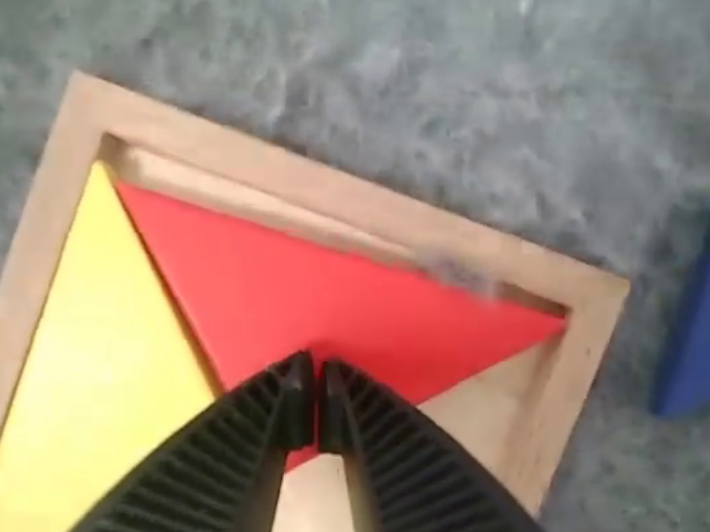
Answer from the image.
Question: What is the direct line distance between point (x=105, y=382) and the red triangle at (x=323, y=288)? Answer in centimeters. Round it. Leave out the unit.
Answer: 5

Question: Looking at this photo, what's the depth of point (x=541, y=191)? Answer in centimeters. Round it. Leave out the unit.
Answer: 14

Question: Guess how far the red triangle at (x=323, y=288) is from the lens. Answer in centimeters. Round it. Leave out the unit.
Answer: 13

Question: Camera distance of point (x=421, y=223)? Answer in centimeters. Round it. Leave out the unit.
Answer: 13

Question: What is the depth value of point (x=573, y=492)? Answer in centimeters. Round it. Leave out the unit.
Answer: 14

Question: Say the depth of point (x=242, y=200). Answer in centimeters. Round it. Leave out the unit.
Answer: 14

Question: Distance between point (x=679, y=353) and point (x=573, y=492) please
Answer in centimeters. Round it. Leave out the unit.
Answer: 4

